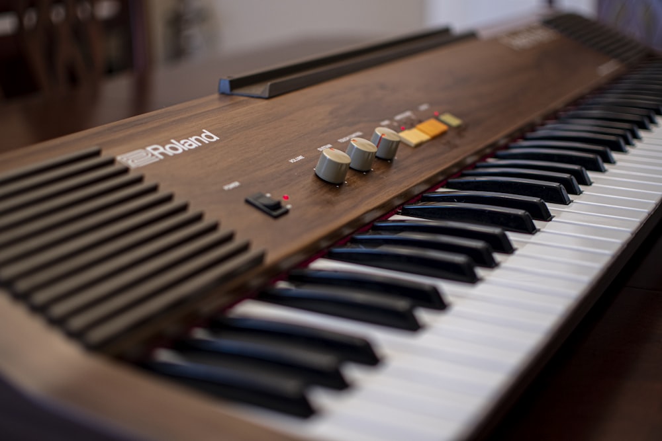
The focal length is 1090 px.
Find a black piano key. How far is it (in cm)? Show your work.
Position in the image: (268, 356)
Endpoints: (178, 341), (346, 381)
Span in the image = √((346 - 178)² + (381 - 341)²) = 173 px
Actual span ≈ 7.8 cm
Depth = focal length · actual span / span in the image = 1090 · 7.8 / 173 = 49.1 cm
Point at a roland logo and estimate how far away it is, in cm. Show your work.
Position in the image: (165, 150)
Endpoints: (118, 160), (218, 137)
Span in the image = √((218 - 118)² + (160 - 137)²) = 103 px
Actual span ≈ 5.8 cm
Depth = focal length · actual span / span in the image = 1090 · 5.8 / 103 = 61.4 cm
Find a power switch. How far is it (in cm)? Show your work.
Position in the image: (267, 204)
Endpoints: (248, 196), (286, 212)
Span in the image = √((286 - 248)² + (212 - 196)²) = 41 px
Actual span ≈ 2.2 cm
Depth = focal length · actual span / span in the image = 1090 · 2.2 / 41 = 58.5 cm
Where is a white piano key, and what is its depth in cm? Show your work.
Position in the image: (396, 340)
Endpoints: (237, 305), (510, 363)
Span in the image = √((510 - 237)² + (363 - 305)²) = 279 px
Actual span ≈ 13.2 cm
Depth = focal length · actual span / span in the image = 1090 · 13.2 / 279 = 51.6 cm
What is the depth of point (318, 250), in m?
0.59
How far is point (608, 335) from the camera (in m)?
0.67
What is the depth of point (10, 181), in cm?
55.5
